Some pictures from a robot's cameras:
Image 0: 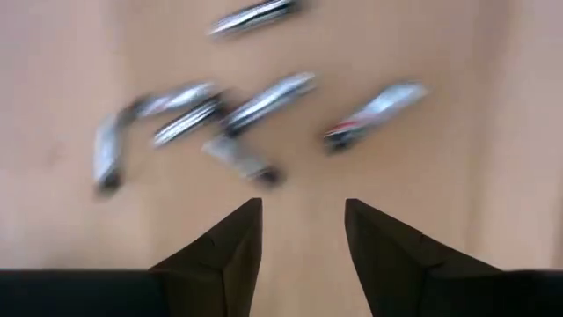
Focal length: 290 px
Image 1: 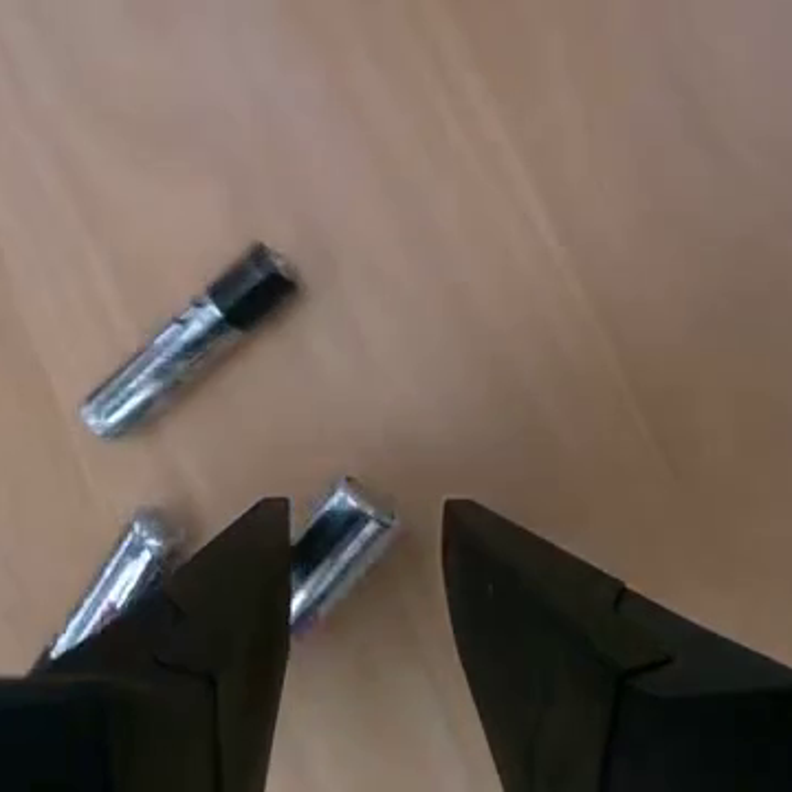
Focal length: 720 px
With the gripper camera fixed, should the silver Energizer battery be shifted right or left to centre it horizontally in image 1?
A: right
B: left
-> A
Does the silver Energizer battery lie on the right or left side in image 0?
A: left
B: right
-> B
